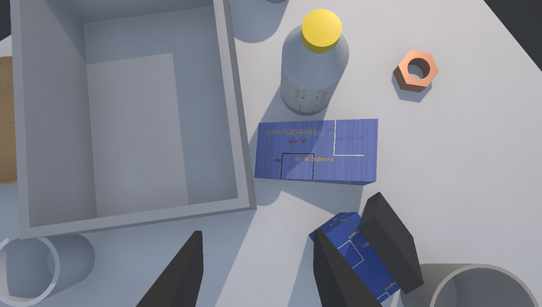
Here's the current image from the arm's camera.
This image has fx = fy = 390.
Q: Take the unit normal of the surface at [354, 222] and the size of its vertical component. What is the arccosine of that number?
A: 0 deg
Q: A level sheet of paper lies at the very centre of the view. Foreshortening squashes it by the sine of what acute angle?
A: 81 deg
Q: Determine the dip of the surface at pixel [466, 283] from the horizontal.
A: 83 deg
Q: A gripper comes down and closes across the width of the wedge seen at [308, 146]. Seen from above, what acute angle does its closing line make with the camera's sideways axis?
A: 82 deg
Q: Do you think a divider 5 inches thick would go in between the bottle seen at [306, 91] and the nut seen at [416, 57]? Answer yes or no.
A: No
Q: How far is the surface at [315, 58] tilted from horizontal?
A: 62 deg
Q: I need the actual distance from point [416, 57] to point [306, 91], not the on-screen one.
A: 6 inches
